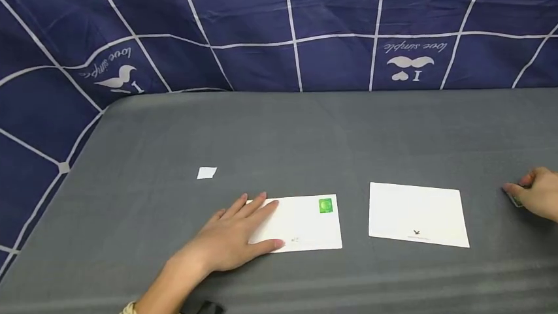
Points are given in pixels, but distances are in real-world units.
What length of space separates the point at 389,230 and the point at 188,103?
0.482 m

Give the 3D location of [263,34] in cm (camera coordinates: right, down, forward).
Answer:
(-2.8, -24.2, 52.6)

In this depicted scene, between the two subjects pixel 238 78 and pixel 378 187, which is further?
pixel 238 78

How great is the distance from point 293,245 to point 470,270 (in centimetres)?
24.2

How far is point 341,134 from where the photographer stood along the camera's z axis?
0.552 m

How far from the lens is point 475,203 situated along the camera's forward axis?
43.7 centimetres

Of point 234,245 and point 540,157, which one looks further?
point 540,157

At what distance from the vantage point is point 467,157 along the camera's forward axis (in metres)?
0.492

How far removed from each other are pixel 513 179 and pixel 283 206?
1.264 ft

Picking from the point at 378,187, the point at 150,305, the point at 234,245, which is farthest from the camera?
the point at 378,187

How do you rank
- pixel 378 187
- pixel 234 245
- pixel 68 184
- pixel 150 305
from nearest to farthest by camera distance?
pixel 150 305 < pixel 234 245 < pixel 378 187 < pixel 68 184

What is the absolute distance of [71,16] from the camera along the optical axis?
20.22 inches

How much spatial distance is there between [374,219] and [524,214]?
23.1cm

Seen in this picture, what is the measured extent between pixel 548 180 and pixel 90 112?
0.788 meters

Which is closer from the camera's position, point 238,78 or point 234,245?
point 234,245

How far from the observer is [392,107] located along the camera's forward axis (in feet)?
1.924

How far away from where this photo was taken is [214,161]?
0.548 metres

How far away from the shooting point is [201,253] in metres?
0.360

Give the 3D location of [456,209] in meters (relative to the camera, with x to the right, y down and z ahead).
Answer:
(0.273, 0.090, 0.437)

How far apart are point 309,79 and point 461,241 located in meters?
0.430

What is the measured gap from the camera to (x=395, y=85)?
0.613 m

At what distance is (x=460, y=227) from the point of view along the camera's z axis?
0.419 metres

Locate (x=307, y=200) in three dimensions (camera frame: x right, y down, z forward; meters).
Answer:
(0.046, 0.077, 0.478)
